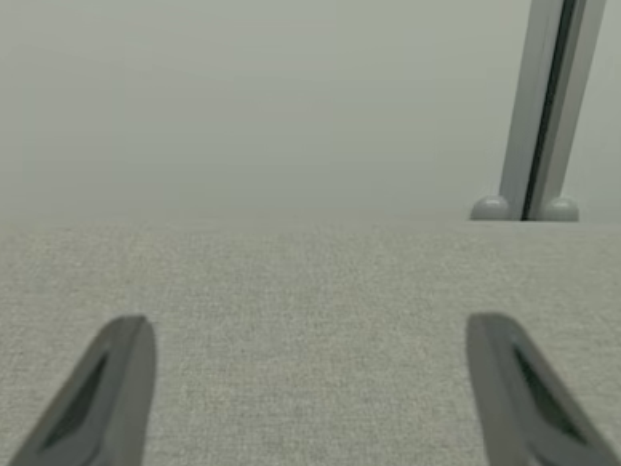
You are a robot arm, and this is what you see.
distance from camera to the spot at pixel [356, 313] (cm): 37
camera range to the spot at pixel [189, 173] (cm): 81
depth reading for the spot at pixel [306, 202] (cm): 83
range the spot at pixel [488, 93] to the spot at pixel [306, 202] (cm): 21
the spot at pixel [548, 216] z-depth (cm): 84
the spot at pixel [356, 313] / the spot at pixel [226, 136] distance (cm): 45
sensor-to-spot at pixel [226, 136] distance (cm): 79
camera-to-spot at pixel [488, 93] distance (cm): 78
